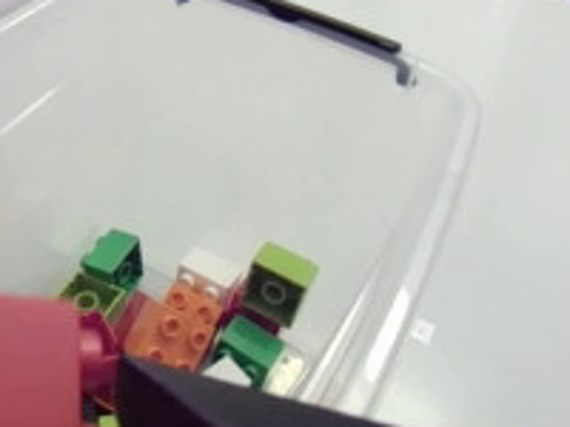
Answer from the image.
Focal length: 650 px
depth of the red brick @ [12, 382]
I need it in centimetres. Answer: Approximately 8.7 cm
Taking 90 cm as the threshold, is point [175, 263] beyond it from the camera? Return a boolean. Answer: False
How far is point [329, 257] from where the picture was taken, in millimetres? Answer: Approximately 334 mm
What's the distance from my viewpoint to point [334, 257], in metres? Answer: Approximately 0.333 m
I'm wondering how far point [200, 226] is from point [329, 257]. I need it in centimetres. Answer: Approximately 7.5 cm
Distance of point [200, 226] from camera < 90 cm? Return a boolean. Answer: True
